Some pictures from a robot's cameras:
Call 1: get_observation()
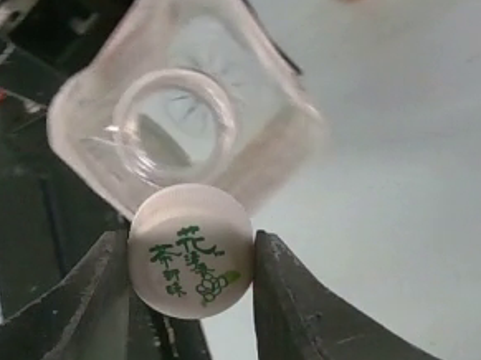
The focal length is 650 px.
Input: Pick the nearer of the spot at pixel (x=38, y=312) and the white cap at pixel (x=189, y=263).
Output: The spot at pixel (x=38, y=312).
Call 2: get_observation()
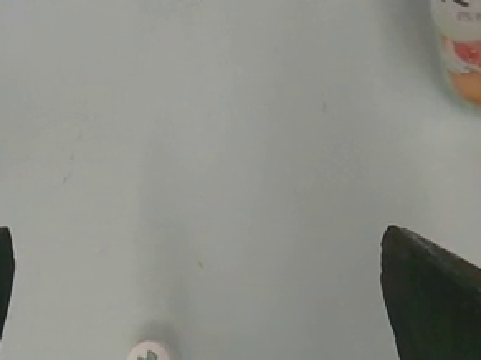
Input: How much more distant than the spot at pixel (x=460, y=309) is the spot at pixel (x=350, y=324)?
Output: 23.2 cm.
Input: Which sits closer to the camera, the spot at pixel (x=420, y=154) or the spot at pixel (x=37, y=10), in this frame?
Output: The spot at pixel (x=420, y=154).
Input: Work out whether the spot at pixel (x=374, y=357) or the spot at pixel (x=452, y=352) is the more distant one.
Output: The spot at pixel (x=374, y=357).
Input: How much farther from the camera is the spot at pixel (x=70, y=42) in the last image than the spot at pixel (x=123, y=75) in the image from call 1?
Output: 27.3 cm.
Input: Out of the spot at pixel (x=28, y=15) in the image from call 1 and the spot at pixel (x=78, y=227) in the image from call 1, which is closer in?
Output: The spot at pixel (x=28, y=15) in the image from call 1.
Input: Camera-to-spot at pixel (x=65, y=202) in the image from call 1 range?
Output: 50.4 cm.
